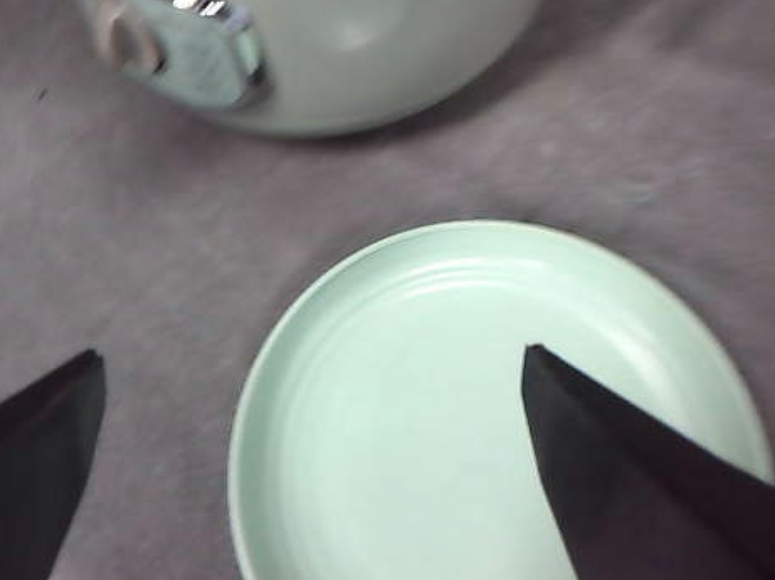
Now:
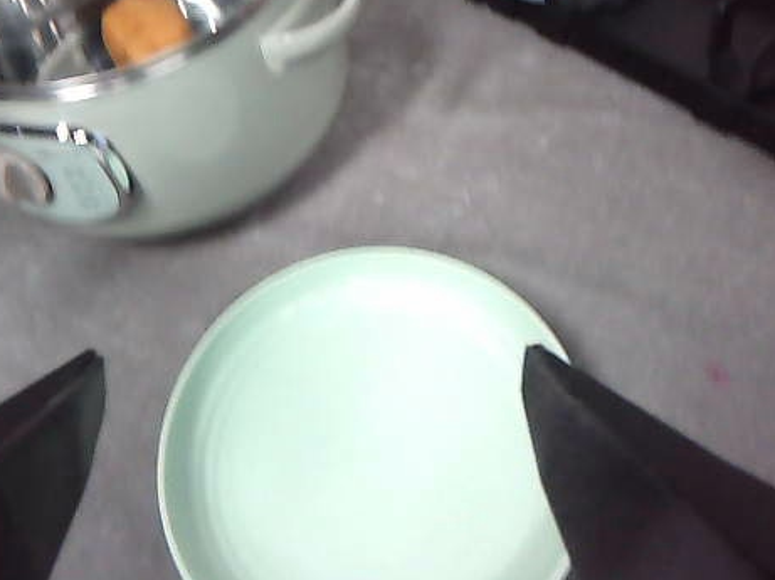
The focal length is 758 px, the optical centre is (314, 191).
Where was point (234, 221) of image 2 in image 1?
[364, 131]
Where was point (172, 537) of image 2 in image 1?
[237, 521]
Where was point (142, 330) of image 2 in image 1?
[234, 240]
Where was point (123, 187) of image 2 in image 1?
[248, 76]
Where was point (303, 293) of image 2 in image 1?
[437, 257]
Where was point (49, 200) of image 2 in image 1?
[158, 71]
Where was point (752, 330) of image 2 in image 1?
out of view
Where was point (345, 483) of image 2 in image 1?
[444, 505]
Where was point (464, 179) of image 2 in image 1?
[665, 151]
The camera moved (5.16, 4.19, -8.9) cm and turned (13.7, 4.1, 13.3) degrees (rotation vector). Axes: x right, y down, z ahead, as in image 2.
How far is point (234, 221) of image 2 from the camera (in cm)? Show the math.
In image 1: (364, 131)
Lens distortion: small
Without the rotation = (364, 131) rotated by (-13.7, -4.1, -13.3) degrees = (316, 308)
Parallax in y = 308 - 221 = 87 px
Pixels from centre = 308 - 191 = 117 px
Depth = (focal length · move down - pixels from centre · move ahead) / parallax = (758 · 4.19 - 117 · (-8.9)) / 87 = (3176.02 - (-1041.3)) / 87 = 4217.32 / 87 = 48.5 cm
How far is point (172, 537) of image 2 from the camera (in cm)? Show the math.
In image 1: (237, 521)
Lens distortion: small
Without the rotation = (237, 521) rotated by (-13.7, -4.1, -13.3) degrees = (280, 787)
Parallax in y = 787 - 537 = 250 px
Pixels from centre = 787 - 191 = 596 px
Depth = (focal length · move down - pixels from centre · move ahead) / parallax = (758 · 4.19 - 596 · (-8.9)) / 250 = (3176.02 - (-5304.4)) / 250 = 8480.42 / 250 = 33.9 cm
